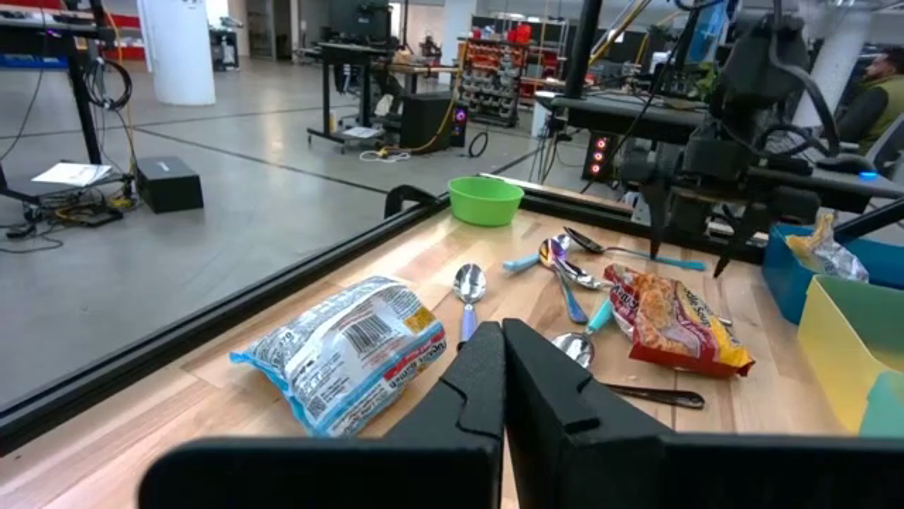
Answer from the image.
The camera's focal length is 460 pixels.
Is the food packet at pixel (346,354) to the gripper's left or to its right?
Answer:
Left
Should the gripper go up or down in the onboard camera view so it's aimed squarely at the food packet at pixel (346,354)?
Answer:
Down
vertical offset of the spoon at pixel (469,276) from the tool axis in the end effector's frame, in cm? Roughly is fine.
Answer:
14 centimeters down
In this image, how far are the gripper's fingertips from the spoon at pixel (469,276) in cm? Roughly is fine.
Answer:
About 40 centimeters
